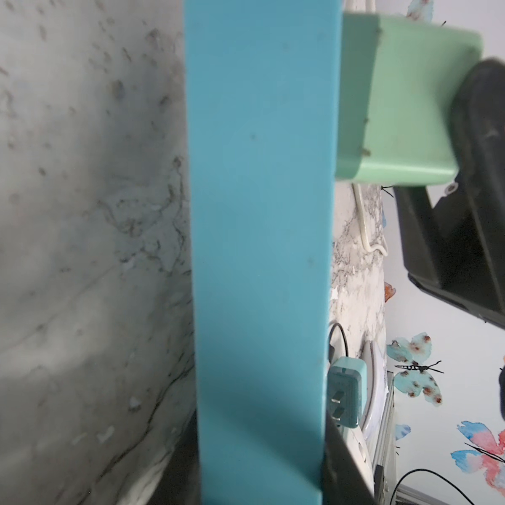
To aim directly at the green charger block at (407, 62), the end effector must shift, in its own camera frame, up.
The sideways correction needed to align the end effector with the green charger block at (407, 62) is 1.5 inches right.
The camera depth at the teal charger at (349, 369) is 9.7 inches.
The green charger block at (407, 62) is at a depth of 2.7 inches.
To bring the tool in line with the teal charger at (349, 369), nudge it right.
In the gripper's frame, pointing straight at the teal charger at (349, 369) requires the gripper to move down.
